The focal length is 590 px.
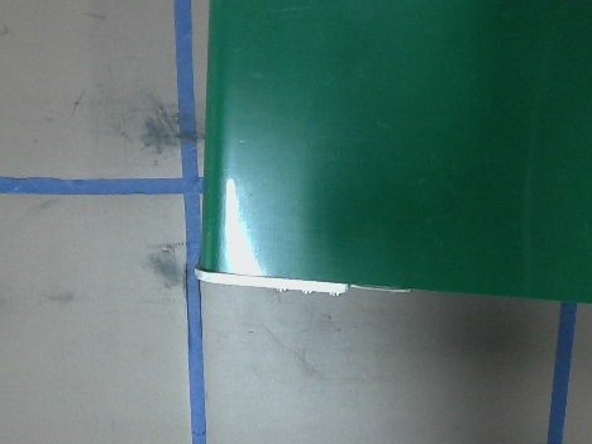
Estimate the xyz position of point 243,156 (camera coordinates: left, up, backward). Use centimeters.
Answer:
(2.7, 3.3, -29.9)

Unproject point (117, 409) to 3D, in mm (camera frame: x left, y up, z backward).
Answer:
(125, -131, -406)

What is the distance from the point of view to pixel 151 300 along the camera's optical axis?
0.392 metres

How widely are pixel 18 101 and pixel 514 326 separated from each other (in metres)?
0.349

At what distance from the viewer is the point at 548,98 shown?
0.931 feet

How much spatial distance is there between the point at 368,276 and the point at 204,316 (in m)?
0.139

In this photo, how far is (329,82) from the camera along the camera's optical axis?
29.1 centimetres

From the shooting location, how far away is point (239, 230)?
303 mm

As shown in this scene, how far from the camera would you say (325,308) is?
38.2cm

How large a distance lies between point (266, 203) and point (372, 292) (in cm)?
11.6

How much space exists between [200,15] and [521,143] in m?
0.203

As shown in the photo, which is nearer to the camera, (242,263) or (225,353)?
(242,263)

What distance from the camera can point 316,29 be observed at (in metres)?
0.288

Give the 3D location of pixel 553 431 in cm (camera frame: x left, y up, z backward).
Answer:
(-17.2, -14.0, -38.1)

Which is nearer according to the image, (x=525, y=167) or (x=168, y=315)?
(x=525, y=167)

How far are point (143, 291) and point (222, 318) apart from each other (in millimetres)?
55

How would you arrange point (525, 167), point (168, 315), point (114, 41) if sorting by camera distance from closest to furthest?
1. point (525, 167)
2. point (114, 41)
3. point (168, 315)

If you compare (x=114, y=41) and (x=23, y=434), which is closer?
(x=114, y=41)

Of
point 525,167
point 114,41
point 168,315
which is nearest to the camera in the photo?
point 525,167

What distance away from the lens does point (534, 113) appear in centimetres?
28.5

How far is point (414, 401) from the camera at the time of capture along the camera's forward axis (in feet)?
1.269

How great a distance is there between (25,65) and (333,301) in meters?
0.245

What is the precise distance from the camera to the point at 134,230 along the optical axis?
385 mm
